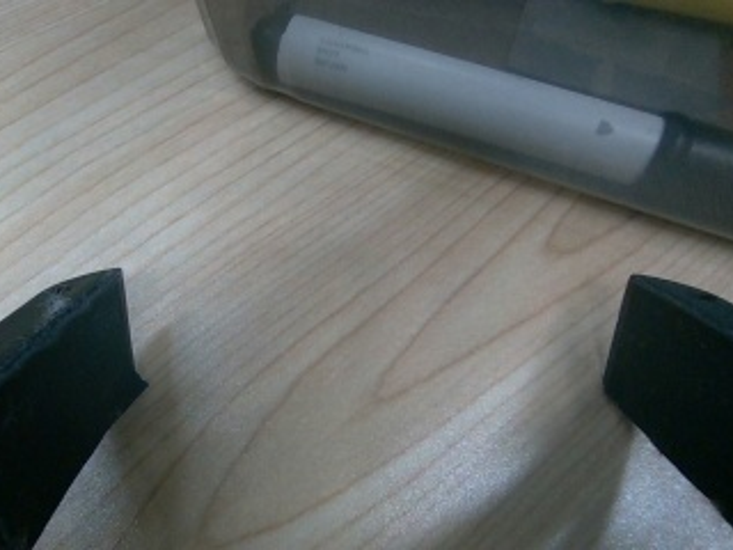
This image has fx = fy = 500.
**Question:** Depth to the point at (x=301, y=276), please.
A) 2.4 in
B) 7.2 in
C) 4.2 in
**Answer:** C

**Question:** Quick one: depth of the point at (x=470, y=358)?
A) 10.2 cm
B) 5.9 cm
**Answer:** A

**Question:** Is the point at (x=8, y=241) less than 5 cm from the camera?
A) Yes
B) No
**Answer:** B

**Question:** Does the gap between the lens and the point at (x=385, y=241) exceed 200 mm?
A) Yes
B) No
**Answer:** B

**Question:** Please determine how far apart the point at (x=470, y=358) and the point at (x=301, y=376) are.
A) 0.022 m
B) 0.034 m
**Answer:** B

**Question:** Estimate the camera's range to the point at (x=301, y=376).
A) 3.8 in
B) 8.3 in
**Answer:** A

